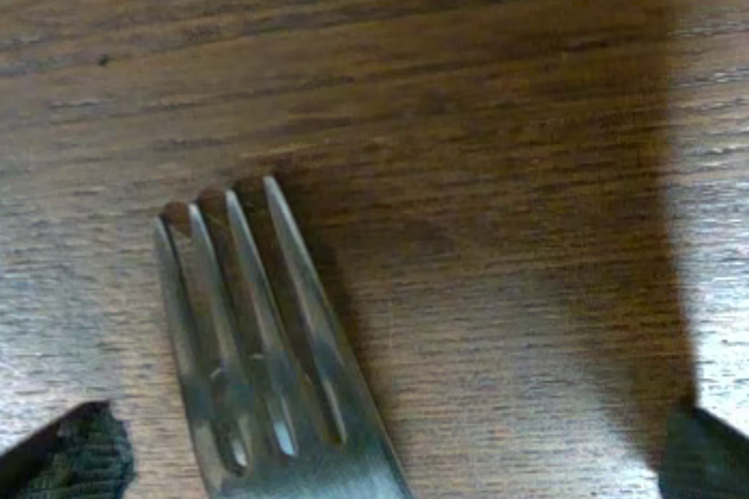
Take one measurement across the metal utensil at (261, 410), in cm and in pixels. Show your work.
Actual size ≈ 2.6 cm
Edge pixels: (192, 440), (357, 371)
Size in pixels = √((357 − 192)² + (440 − 371)²) = 179 px
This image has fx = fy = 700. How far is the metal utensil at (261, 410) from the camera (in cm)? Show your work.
Depth = focal length × actual size / size in pixels = 700 × 2.6 / 179 = 10.2 cm
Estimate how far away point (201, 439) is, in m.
0.097
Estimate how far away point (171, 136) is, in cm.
8.8
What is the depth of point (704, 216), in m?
0.084
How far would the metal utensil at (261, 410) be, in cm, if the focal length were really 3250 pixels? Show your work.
Depth = focal length × actual size / size in pixels = 3250 × 2.6 / 179 = 47.2 cm
